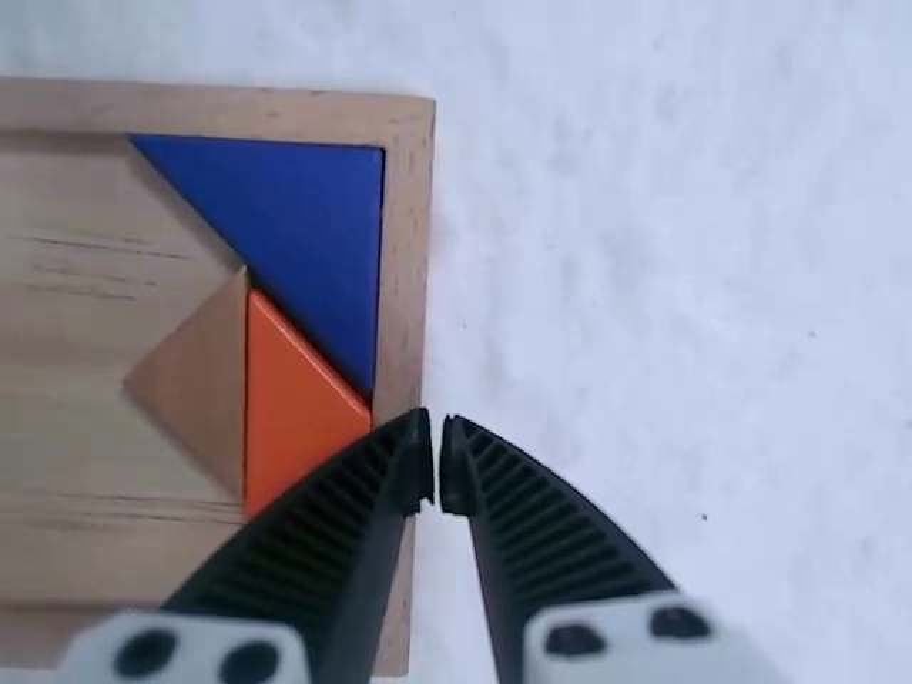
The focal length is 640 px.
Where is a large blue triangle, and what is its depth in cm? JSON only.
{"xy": [295, 207], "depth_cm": 12.6}
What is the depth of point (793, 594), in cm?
15.0
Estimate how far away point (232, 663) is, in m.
0.072
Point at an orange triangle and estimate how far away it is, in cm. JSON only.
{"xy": [305, 413], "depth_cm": 13.0}
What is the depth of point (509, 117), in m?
0.134
